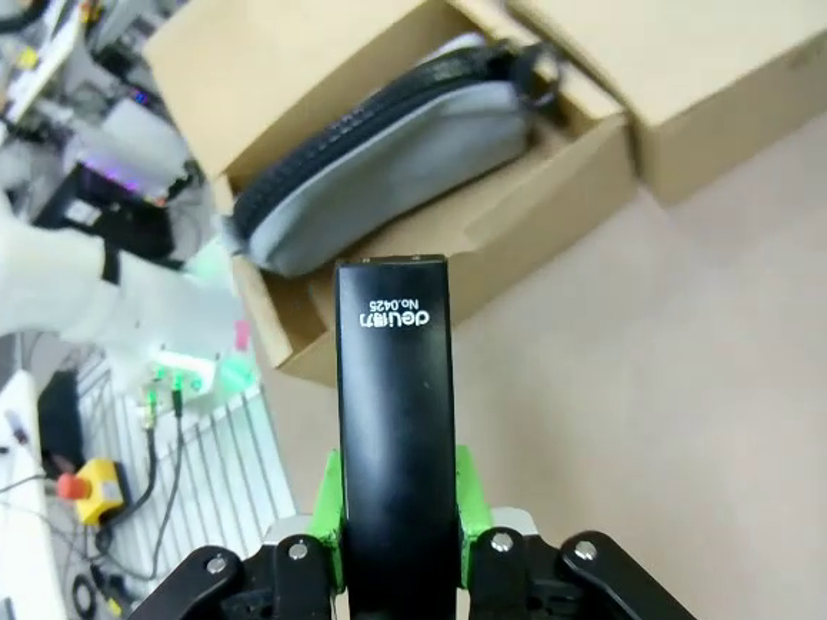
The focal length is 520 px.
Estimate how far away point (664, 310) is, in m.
0.28
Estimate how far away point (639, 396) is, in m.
0.28
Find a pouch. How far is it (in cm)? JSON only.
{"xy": [383, 157], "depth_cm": 29.0}
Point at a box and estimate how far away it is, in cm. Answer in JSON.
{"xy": [514, 227], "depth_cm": 27.1}
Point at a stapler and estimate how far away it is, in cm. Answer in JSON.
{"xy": [394, 429], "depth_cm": 12.1}
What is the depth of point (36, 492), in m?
0.65
